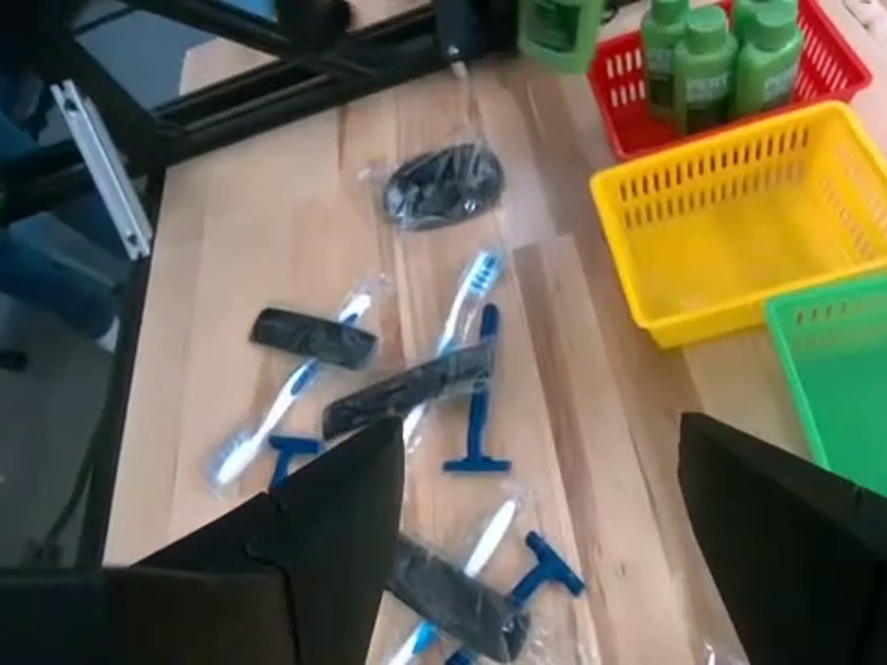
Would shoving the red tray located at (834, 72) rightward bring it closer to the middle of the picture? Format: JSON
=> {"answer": "no"}
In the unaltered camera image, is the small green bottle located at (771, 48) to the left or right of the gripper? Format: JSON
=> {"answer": "right"}
